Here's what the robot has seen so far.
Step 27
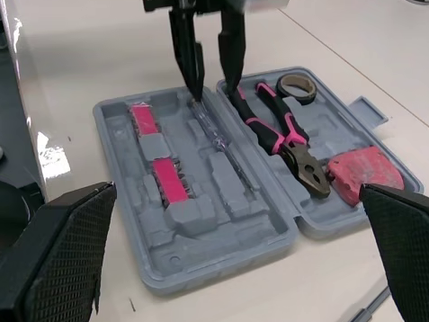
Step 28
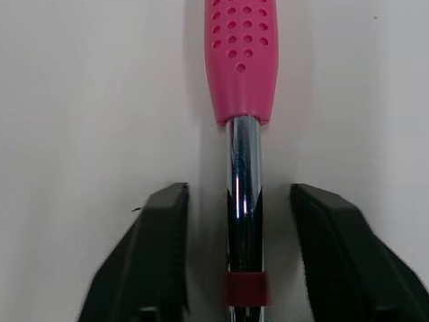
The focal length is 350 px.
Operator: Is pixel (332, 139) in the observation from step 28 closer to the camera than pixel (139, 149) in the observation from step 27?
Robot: yes
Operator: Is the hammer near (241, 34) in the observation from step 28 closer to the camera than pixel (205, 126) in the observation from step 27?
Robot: yes
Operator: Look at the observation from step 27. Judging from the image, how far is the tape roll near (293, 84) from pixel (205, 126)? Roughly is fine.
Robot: 13 cm
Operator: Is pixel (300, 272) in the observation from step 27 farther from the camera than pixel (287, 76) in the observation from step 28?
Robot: yes
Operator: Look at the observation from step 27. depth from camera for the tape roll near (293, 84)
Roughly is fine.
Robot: 40 cm
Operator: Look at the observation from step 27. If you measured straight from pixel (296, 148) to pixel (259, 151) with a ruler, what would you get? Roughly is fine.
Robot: 3 cm
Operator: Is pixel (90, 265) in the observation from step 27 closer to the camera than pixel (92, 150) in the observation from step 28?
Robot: yes
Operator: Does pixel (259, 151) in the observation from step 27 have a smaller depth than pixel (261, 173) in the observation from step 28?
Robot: no
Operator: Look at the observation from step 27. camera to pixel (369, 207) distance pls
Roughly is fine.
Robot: 10 cm
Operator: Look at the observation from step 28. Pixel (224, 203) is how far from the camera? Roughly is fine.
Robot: 10 cm
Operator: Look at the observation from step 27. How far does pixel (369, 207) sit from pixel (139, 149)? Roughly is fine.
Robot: 24 cm
